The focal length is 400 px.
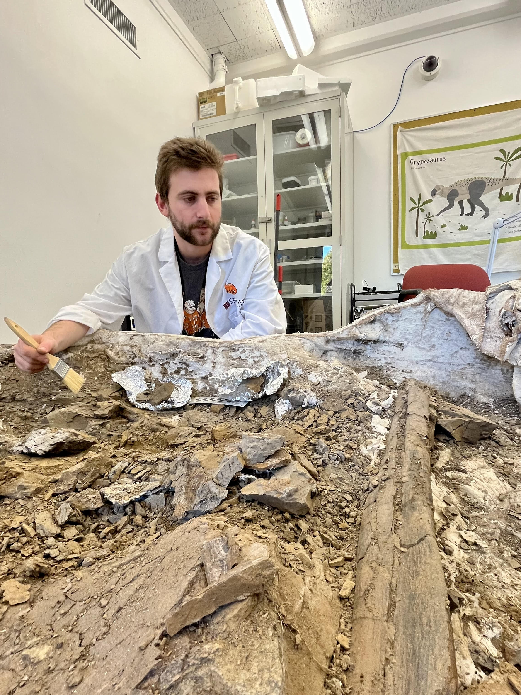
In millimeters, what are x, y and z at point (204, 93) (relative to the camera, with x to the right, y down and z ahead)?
(-486, -2202, 3470)

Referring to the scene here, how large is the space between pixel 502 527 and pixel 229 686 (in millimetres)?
491

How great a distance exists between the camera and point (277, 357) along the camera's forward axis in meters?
1.08

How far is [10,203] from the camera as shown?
187 centimetres

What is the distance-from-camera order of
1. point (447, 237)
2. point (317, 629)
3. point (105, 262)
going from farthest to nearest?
point (447, 237) → point (105, 262) → point (317, 629)

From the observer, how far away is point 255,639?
39 cm

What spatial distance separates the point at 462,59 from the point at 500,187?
113 cm

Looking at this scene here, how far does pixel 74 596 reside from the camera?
1.55 ft

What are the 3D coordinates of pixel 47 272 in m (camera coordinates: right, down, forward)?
(-1.11, -0.39, 2.07)

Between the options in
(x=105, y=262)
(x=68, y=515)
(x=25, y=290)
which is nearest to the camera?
(x=68, y=515)

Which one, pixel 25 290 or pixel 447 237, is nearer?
pixel 25 290

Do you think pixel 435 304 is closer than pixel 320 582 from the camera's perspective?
No

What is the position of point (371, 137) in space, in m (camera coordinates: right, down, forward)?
(0.99, -1.87, 3.56)

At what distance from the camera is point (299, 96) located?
3.10 metres

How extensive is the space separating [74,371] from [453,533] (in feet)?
2.93

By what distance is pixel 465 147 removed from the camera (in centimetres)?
330

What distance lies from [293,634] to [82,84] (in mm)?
2851

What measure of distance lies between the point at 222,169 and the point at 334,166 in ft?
5.06

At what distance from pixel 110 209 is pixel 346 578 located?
2567 millimetres

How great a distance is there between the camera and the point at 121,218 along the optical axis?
103 inches

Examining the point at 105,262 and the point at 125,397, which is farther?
the point at 105,262

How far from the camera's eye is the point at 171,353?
3.75 feet

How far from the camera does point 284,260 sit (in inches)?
130
